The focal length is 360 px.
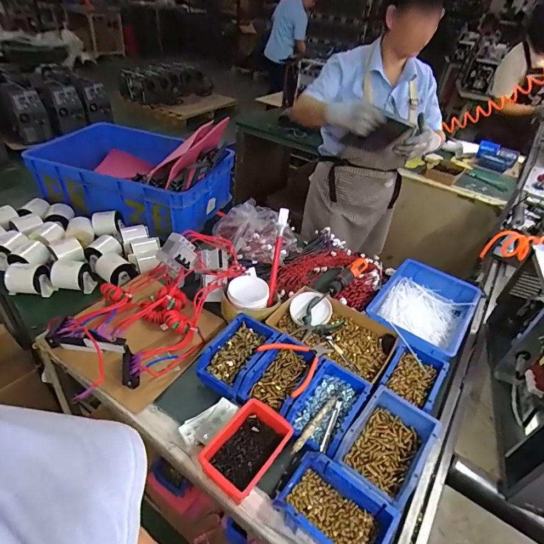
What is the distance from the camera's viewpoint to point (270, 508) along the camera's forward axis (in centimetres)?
57.9

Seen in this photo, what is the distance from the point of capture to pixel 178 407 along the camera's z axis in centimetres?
69.4

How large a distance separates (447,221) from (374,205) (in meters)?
0.540

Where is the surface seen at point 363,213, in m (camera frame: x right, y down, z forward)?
(0.359, -0.230, 1.408)

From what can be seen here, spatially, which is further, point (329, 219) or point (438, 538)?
point (329, 219)

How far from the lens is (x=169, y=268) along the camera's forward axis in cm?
89.7

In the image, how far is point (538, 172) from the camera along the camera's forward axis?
1.160m

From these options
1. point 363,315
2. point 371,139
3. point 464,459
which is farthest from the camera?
point 371,139

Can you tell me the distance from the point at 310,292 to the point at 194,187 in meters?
0.507

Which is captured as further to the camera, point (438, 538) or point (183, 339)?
point (183, 339)

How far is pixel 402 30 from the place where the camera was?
3.659 feet

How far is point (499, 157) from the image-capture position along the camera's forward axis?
6.056ft

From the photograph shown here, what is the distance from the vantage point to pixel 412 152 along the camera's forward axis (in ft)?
3.635

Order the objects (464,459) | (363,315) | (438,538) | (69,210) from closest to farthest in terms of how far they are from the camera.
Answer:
(438,538) → (464,459) → (363,315) → (69,210)

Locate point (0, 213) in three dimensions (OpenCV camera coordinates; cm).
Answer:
(-84.2, -18.3, 111.8)

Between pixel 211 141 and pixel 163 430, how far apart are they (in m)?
0.935

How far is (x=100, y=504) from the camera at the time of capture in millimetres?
226

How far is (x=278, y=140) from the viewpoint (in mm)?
1961

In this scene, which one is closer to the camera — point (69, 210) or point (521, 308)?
point (521, 308)

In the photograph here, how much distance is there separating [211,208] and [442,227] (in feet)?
3.683

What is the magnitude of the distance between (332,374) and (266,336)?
0.161m

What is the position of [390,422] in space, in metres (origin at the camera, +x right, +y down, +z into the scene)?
(0.222, 0.282, 0.676)

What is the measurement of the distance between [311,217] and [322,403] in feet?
3.039
